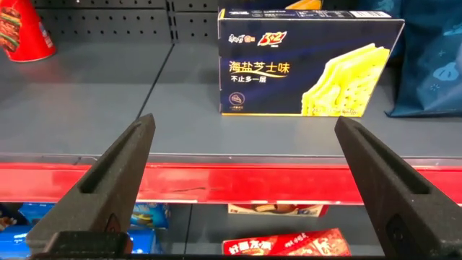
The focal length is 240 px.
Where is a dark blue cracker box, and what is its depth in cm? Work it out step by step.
Position in the image: (309, 65)
Endpoints: (219, 60), (385, 63)
Apparent span = sqrt((385 - 219)^2 + (63 - 60)^2) = 166 px
Physical span: about 16.3 cm
Distance from the camera = focal length * physical span / apparent span = 240 * 16.3 / 166 = 23.6 cm
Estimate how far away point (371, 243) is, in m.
0.595
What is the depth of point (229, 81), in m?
0.249
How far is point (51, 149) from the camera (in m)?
0.235
